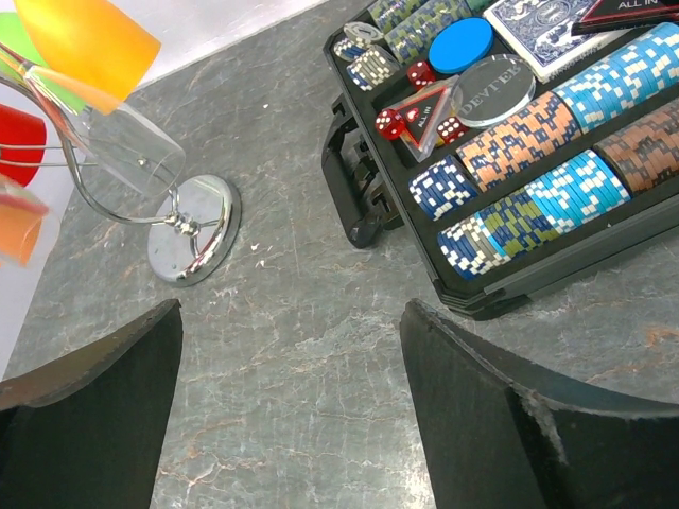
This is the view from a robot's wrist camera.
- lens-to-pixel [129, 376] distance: 9.7 cm
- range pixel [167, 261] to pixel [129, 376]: 47.1 cm
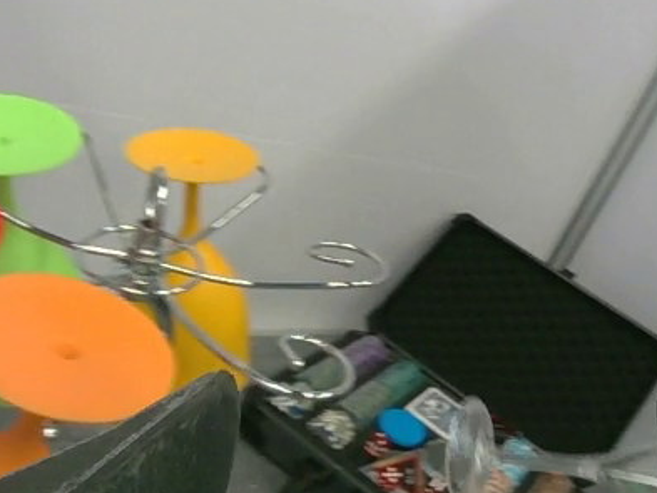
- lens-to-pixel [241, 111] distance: 75.5 cm
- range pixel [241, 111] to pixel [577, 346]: 46.7 cm
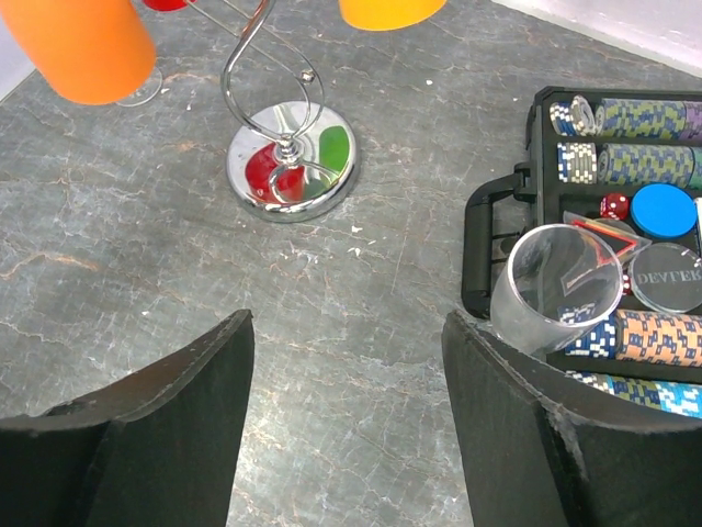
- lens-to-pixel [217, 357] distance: 10.6 cm
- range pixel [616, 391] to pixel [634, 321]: 5.5 cm
